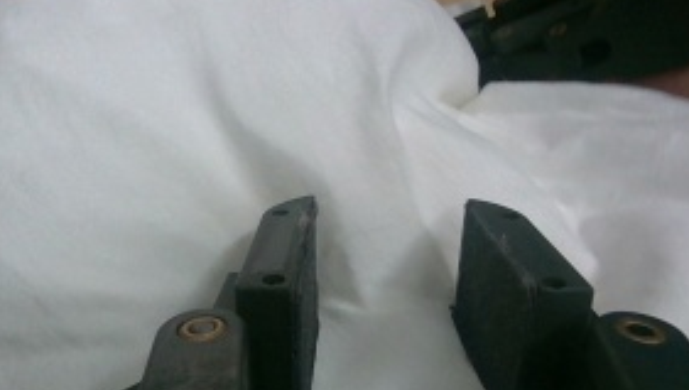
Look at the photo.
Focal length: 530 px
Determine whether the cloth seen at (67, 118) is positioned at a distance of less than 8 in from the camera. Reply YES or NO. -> YES.
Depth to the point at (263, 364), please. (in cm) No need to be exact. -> Looks like 8 cm.
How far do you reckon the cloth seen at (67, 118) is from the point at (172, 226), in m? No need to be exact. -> I get 0.04 m.
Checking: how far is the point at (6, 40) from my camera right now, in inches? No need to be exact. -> About 6 in from the camera.
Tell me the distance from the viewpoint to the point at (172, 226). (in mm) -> Close to 126 mm.
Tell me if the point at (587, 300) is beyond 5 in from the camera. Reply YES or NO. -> NO.
